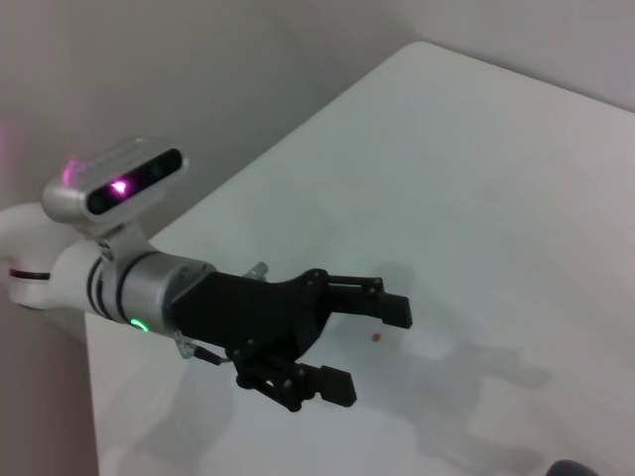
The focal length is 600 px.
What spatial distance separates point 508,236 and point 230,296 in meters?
0.264

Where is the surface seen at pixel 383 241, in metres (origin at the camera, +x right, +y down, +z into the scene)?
(0.058, 0.002, 0.584)

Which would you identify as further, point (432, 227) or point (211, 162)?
point (211, 162)

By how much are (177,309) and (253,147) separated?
2.905 feet

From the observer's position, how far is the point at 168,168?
0.378 metres

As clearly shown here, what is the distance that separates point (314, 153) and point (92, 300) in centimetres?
42.7

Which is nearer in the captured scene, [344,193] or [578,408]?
[578,408]

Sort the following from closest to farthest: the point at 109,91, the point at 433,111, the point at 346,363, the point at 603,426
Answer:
the point at 603,426
the point at 346,363
the point at 433,111
the point at 109,91

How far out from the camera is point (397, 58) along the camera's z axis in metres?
0.834

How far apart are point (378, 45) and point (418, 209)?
0.401 metres

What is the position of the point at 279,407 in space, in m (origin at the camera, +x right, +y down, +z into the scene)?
(-0.038, 0.141, 0.507)

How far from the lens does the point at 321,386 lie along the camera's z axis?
0.931 feet

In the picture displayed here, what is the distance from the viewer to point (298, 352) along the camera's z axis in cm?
31.4

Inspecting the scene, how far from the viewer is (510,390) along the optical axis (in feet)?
1.350

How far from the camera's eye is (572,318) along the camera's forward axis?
426 millimetres

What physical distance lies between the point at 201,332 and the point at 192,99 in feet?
2.776

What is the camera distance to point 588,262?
452 millimetres

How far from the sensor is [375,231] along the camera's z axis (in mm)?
601

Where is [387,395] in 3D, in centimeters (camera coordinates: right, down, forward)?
(4.8, 11.9, 45.9)

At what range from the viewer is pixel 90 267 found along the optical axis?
0.399 m

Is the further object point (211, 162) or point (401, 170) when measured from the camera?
point (211, 162)

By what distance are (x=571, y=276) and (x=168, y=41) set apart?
0.831 metres

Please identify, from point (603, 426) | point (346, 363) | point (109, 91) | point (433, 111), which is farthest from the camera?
point (109, 91)
